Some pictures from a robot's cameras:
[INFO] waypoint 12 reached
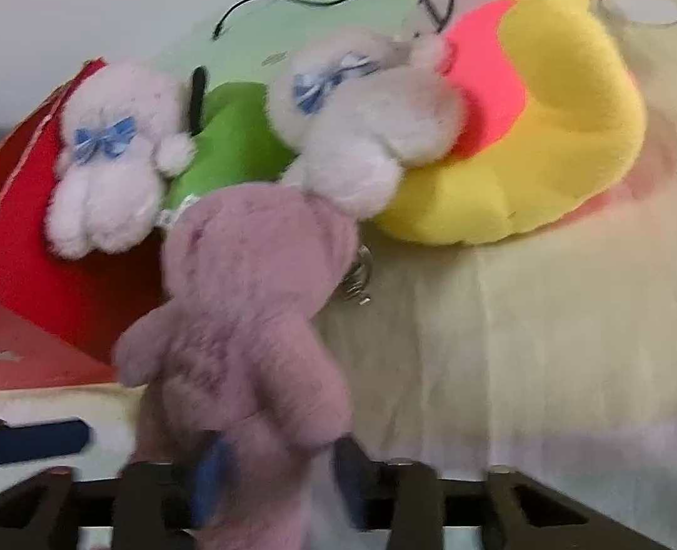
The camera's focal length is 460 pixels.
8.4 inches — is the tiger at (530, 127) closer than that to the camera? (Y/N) Y
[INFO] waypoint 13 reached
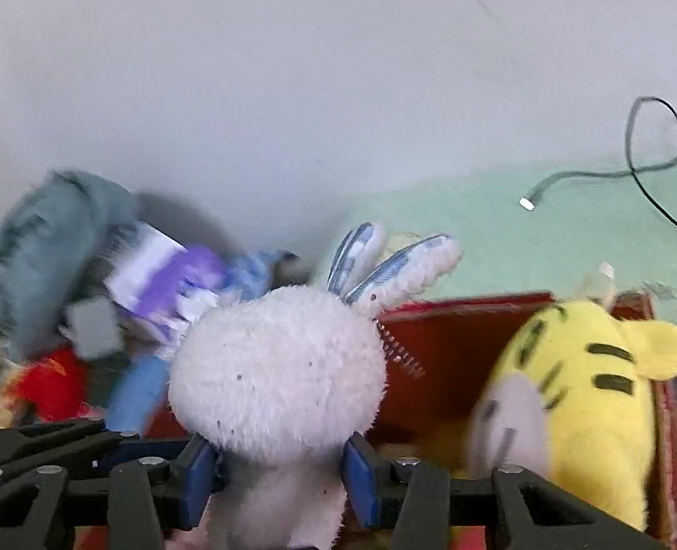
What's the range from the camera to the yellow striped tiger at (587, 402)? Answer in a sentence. Looking through the camera, the yellow striped tiger at (587, 402) is about 5.4 inches away.
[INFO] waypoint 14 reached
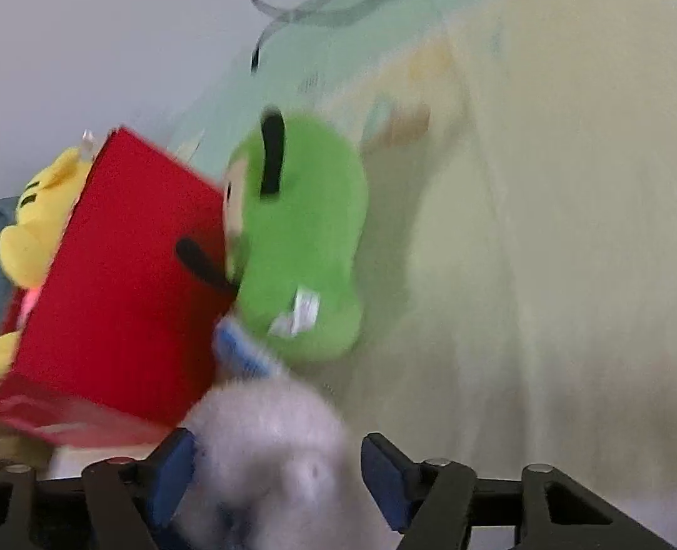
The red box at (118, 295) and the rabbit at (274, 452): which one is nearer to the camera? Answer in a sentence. For the red box at (118, 295) versus the rabbit at (274, 452), closer to the camera is the rabbit.
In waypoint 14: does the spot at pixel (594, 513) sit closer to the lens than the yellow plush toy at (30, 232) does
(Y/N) Y
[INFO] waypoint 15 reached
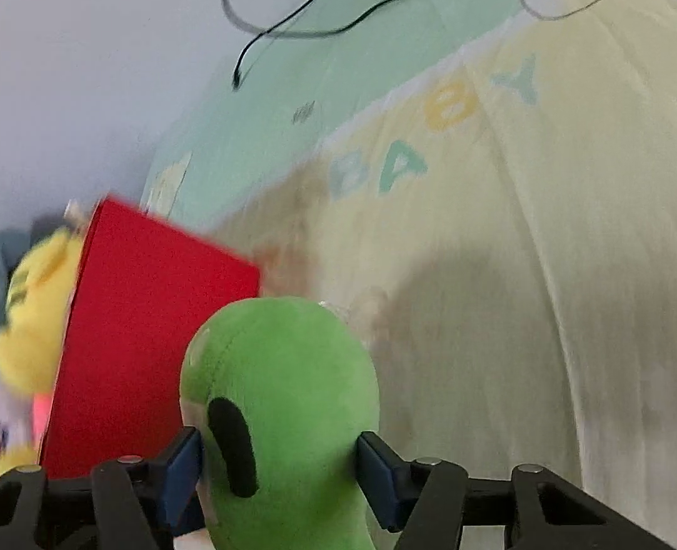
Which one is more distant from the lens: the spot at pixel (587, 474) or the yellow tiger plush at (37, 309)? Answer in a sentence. Of the spot at pixel (587, 474) and the yellow tiger plush at (37, 309), the more remote from the camera is the yellow tiger plush at (37, 309).
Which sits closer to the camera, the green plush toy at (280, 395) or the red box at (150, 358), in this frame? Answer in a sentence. In the comparison between the green plush toy at (280, 395) and the red box at (150, 358), the closer to the camera is the green plush toy.
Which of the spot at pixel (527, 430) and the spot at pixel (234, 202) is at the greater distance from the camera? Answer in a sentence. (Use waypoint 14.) Checking the spot at pixel (527, 430) against the spot at pixel (234, 202), the farther from the camera turns out to be the spot at pixel (234, 202).
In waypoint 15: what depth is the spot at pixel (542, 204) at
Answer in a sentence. The camera is separated from the spot at pixel (542, 204) by 8.0 inches.
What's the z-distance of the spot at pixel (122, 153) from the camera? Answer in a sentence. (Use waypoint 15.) From where the picture was taken, the spot at pixel (122, 153) is about 29.8 inches away.
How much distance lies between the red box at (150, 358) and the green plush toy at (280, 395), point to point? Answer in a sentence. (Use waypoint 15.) The vector from the red box at (150, 358) to the green plush toy at (280, 395) has a length of 6.6 inches.
